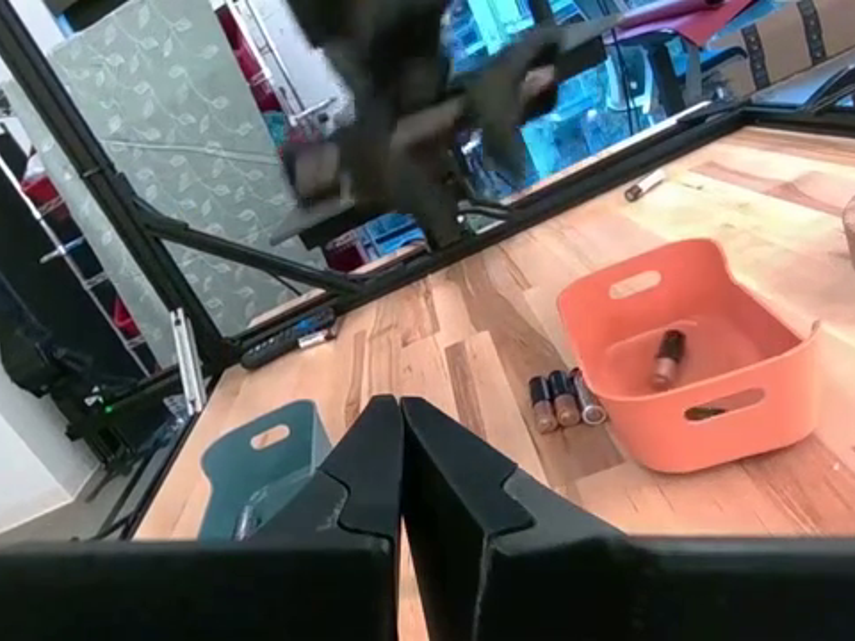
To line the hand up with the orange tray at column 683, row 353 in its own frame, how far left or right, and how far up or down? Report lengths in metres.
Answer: right by 0.204 metres, down by 0.091 metres
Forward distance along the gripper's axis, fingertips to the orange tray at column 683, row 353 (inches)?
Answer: 9.5 inches
